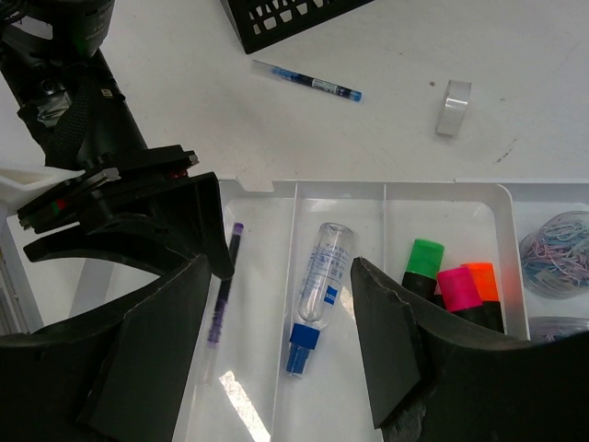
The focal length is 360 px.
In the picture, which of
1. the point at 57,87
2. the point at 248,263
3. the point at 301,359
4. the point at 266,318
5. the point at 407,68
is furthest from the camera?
the point at 407,68

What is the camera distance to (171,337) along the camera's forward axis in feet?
0.354

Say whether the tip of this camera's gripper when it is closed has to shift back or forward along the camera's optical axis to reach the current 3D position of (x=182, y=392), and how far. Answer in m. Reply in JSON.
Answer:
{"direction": "back", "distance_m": 0.029}

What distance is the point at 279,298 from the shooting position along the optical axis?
1.080ft

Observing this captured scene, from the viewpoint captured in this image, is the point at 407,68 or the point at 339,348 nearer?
the point at 339,348

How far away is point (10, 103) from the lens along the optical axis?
0.484 metres

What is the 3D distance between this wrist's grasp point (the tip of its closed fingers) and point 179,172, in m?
0.127

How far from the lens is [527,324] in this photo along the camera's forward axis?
260 mm

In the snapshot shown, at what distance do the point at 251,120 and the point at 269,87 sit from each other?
0.049m

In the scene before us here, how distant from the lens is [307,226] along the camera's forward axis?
352 mm

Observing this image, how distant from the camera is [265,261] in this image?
34.4cm

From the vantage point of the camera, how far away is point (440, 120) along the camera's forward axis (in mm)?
344

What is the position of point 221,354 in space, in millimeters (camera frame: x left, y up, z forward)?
(65, -113, 319)

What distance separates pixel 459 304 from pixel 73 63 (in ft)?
0.996

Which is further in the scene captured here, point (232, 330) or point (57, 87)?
point (232, 330)

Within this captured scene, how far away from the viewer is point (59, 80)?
199 millimetres

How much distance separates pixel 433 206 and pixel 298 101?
0.628ft

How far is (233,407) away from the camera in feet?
0.989

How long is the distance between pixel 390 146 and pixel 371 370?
29.8 centimetres

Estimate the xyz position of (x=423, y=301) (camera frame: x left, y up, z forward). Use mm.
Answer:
(-36, -21, 99)

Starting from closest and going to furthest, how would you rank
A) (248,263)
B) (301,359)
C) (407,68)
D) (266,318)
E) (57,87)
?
1. (57,87)
2. (301,359)
3. (266,318)
4. (248,263)
5. (407,68)

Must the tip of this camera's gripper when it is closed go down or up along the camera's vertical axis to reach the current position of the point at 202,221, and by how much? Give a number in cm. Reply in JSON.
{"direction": "up", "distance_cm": 2.0}

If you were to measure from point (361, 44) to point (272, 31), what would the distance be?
10.9cm

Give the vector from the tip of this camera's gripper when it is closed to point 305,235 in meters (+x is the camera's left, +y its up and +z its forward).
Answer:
(-0.016, 0.008, 0.199)

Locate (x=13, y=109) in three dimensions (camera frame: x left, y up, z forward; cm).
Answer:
(37.9, 15.8, 48.0)

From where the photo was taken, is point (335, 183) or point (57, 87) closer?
point (57, 87)

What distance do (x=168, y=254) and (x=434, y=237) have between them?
9.06 inches
